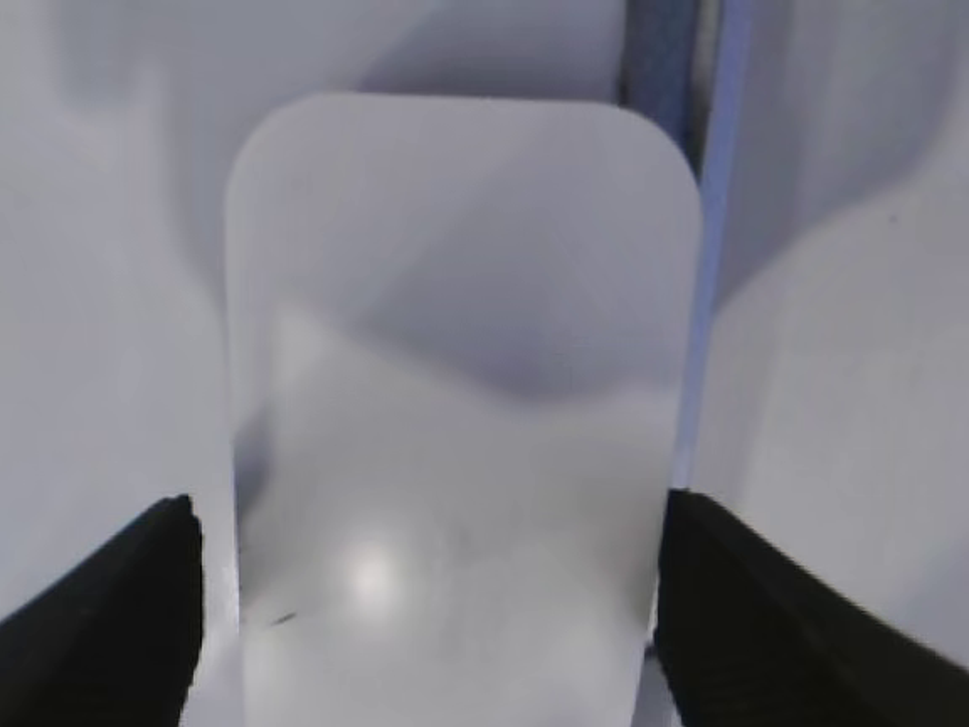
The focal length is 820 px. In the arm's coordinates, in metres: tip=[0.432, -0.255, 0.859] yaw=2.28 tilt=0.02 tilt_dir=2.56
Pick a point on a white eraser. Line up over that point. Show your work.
White eraser: at (458, 389)
Going straight down, the gripper lands at: (426, 546)
Offset right in the image ≈ 0.004 m
Offset up in the image ≈ 0.026 m
Image right, in the arm's axes = (cos(yaw), sin(yaw)) = (cos(2.28), sin(2.28)) = (-0.651, 0.759)
Image up, in the arm's axes = (-sin(yaw), cos(yaw)) = (-0.759, -0.651)
Move = offset right × image right + offset up × image up = 0.004 × (-0.651, 0.759) + 0.026 × (-0.759, -0.651) = (-0.022, -0.014) m
Target = tip + move = (0.432, -0.255) + (-0.022, -0.014) = (0.410, -0.269) m
Distance to move = √((-0.022)² + (-0.014)²) = 0.026 m
Lined up before moving (within 0.02 m)? 0.026 ≥ 0.02, so no
